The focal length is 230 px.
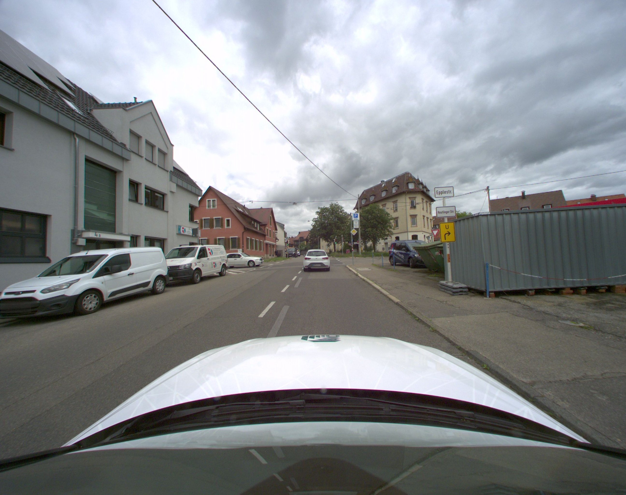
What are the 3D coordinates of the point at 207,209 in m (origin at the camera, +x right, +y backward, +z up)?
(-14.98, -31.79, 4.87)

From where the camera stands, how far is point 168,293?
28.5ft

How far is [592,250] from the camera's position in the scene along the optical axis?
6.09 m

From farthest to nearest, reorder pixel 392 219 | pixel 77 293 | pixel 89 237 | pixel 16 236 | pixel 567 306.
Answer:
pixel 392 219, pixel 89 237, pixel 16 236, pixel 77 293, pixel 567 306

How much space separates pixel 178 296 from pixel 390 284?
24.8ft

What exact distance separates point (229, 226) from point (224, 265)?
1829 cm

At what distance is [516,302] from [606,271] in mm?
2941

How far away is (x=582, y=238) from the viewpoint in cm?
608

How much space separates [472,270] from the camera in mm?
6629

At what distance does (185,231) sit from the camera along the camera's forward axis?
17675mm

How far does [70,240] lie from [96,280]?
5.15 metres

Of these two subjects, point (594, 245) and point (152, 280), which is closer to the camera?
point (594, 245)

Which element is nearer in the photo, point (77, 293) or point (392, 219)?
point (77, 293)

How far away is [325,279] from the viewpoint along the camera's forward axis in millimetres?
11221

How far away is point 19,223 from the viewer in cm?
852

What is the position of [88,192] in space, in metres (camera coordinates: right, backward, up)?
(-10.42, -10.69, 2.39)

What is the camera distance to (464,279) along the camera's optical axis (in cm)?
706

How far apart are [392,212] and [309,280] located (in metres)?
39.3

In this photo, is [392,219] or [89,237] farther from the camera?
[392,219]

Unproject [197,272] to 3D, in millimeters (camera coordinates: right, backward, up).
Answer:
(-5983, -11728, -1291)

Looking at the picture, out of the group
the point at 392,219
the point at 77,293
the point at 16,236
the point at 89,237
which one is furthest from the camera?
the point at 392,219

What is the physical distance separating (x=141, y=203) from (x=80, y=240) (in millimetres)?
4220

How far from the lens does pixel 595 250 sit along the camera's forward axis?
6097mm
